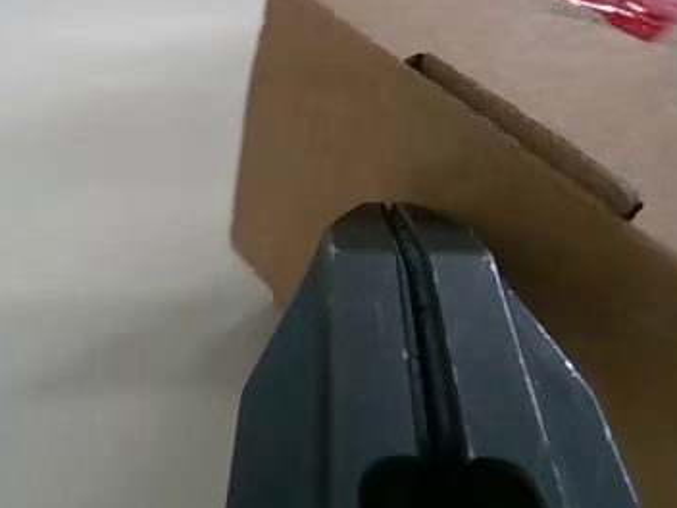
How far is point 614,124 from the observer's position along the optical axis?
0.308 feet

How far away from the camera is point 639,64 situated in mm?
109

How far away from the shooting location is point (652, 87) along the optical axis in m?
0.10

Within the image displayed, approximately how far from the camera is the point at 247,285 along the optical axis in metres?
0.14

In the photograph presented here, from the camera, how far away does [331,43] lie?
0.10 m

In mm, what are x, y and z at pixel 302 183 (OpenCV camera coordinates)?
(-6, -11, 118)

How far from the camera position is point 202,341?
134mm

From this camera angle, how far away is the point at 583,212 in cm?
8.3

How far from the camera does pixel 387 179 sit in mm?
103

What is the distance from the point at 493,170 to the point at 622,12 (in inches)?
2.00

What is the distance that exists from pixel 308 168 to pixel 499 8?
38 millimetres

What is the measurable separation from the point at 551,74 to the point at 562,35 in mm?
14

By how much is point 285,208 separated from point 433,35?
0.04 m

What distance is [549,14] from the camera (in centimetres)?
11.5

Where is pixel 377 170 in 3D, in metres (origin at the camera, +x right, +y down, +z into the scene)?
(0.005, -0.012, 0.104)

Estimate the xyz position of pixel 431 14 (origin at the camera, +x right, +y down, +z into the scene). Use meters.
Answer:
(0.013, -0.035, 0.107)

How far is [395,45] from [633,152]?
0.109 feet
